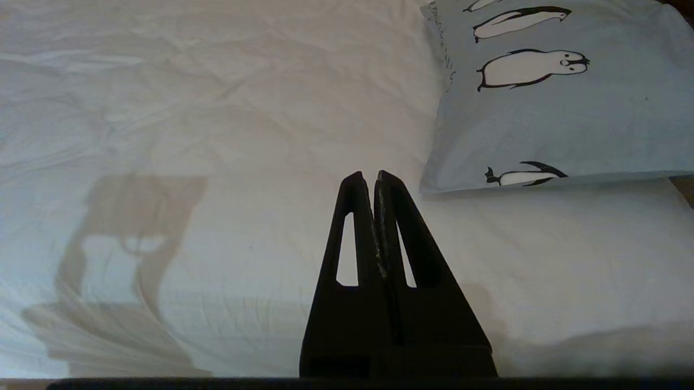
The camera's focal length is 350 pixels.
A string stretched from the pillow at pixel [547, 98] to pixel [43, 90] would measure 0.78 metres.
The difference in camera distance, pixel [216, 91] minus the pillow at pixel [547, 98], is 0.22 metres.
Pixel [227, 161] and pixel [563, 354] sit about 0.46 metres from each other.
Measured from the camera, pixel [227, 161] is 0.48 metres away.
Along the camera's viewing axis, pixel [633, 166] is 0.36 metres out.
Checking pixel [563, 354] against pixel [43, 90], the one with less depth is pixel [563, 354].
The segment joining pixel [144, 314] and pixel [633, 166] has a length of 0.55 metres.
